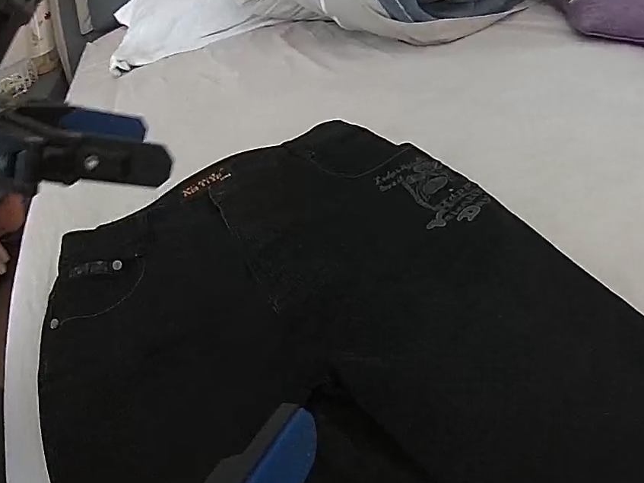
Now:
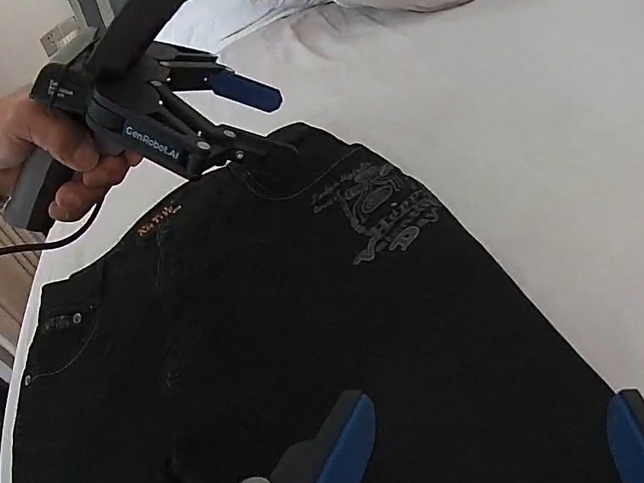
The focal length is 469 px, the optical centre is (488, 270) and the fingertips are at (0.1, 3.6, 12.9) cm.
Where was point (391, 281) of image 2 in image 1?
[462, 245]
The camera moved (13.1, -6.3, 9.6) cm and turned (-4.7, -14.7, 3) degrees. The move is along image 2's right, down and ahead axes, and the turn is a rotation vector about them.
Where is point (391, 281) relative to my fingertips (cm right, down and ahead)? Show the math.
In image 1: (462, 245)
Lens distortion: small
Without the rotation = (462, 245) rotated by (4.7, 14.7, -3) degrees = (582, 203)
Shift in x = 582 - 391 = 191 px
Pixels from centre = 582 - 488 = 94 px
Depth = (focal length * move right - pixels from centre * move ahead) / shift = (469 * 13.1 - 94 * 9.6) / 191 = (6143.9 - 902.4) / 191 = 5241.5 / 191 = 27.4 cm
Right of the camera = (x - centre x) * depth / focal length = (391 - 488) * 27.4 / 469 = -5.7 cm
Down from the camera = (y - centre y) * depth / focal length = (281 - 270) * 27.4 / 469 = 0.6 cm
From the fingertips = (right, down, depth) - fingertips = (-5.7, 0.6, 27.4) - (0.1, 3.6, 12.9) = (-5.8, -3.0, 14.5) cm
Between the fingers? no
